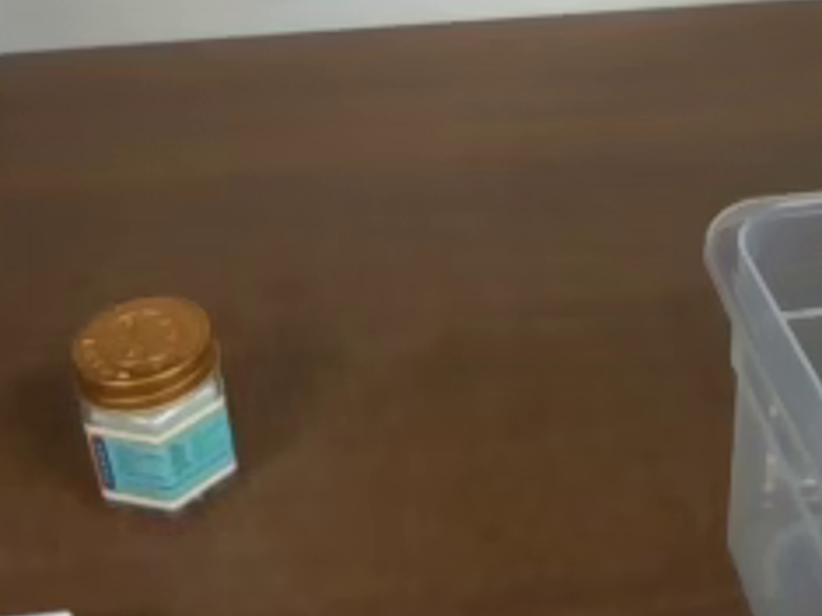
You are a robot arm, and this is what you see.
Q1. how wide the container near 145,351 is?
A. 0.024 m B. 0.061 m C. 0.038 m
A1. C. 0.038 m

Q2. Where along the depth axis is the container near 145,351, counting from the camera?
A. 1.387 m B. 0.654 m C. 0.145 m D. 0.308 m
A2. D. 0.308 m

Q3. Determine the length of the container near 145,351.
A. 0.013 m B. 0.059 m C. 0.028 m
A3. B. 0.059 m

